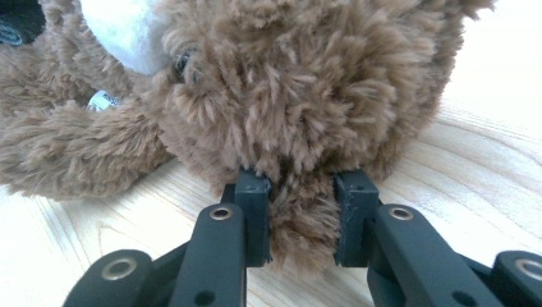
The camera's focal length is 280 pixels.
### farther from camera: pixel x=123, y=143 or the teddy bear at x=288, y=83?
pixel x=123, y=143

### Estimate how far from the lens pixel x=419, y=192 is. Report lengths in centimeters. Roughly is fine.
11

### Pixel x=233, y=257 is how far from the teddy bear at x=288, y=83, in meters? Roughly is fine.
0.04

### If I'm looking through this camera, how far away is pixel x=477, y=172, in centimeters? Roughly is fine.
11

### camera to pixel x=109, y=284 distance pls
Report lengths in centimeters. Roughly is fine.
5

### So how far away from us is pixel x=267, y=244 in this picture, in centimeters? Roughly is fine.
8

